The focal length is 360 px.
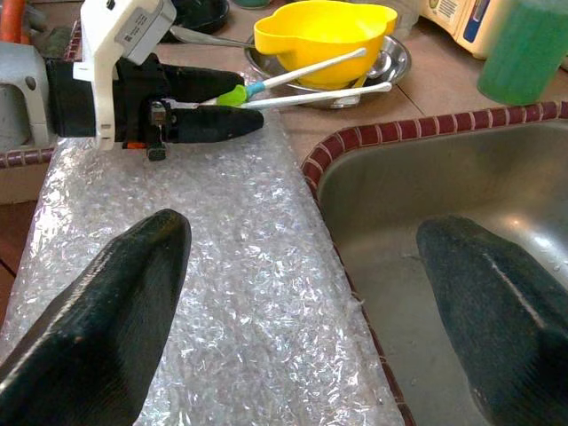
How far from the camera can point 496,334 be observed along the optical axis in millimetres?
67

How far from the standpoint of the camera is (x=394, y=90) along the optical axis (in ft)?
1.159

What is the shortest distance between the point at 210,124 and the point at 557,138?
33.5 cm

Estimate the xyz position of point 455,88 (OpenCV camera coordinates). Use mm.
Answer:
(176, -122, 363)

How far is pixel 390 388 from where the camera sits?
15.8 centimetres

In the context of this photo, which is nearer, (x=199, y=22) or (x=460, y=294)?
(x=460, y=294)

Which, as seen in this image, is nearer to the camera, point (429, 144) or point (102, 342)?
point (102, 342)

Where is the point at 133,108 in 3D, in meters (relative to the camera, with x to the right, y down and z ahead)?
(-0.097, -0.064, 0.231)

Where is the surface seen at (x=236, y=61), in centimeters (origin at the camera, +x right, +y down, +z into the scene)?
(-5.2, -16.3, 39.7)

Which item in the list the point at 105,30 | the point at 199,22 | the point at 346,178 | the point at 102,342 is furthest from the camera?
the point at 199,22

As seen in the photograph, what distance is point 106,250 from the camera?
0.074 meters

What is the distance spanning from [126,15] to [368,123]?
8.15 inches

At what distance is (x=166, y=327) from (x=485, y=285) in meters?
0.069

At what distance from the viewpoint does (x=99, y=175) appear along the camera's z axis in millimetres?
250

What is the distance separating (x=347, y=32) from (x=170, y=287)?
13.77 inches

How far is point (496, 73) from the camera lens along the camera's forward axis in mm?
337

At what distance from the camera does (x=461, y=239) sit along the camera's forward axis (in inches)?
3.16

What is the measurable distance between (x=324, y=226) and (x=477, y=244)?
0.470ft

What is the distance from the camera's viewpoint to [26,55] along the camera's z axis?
0.670 ft

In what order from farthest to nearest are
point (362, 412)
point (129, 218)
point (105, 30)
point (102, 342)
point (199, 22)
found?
point (199, 22) → point (129, 218) → point (105, 30) → point (362, 412) → point (102, 342)

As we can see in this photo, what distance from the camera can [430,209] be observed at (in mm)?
399

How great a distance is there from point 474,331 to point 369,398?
0.288 ft

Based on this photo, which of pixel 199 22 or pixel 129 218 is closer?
pixel 129 218
